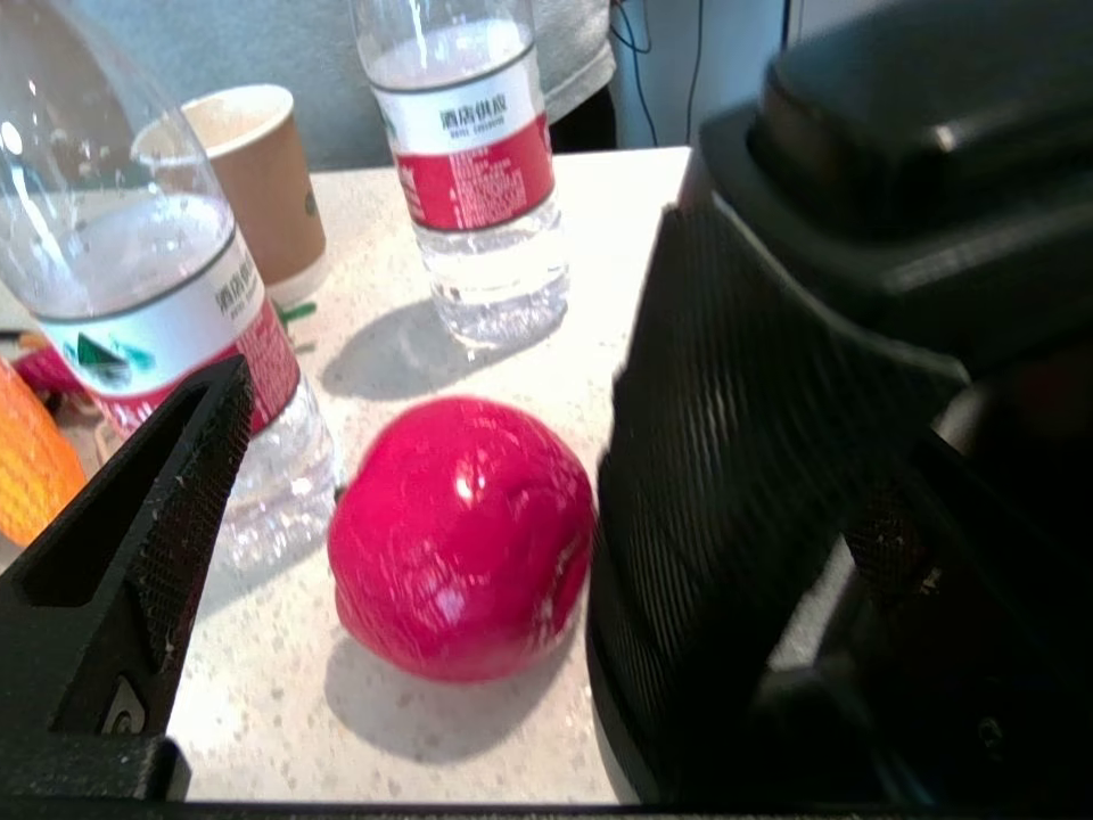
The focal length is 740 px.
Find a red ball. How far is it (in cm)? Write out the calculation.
Position in the image: (462, 525)
Endpoints: (411, 672), (513, 408)
Size in pixels = sqrt((513 - 411)**2 + (672 - 408)**2) = 283 px
Actual size ~ 7.6 cm
Depth = focal length * actual size / size in pixels = 740 * 7.6 / 283 = 19.9 cm
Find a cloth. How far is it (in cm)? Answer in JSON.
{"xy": [210, 43], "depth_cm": 51.0}
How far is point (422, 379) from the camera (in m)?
0.333
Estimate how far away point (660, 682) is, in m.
0.088
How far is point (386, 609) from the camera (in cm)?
18.9
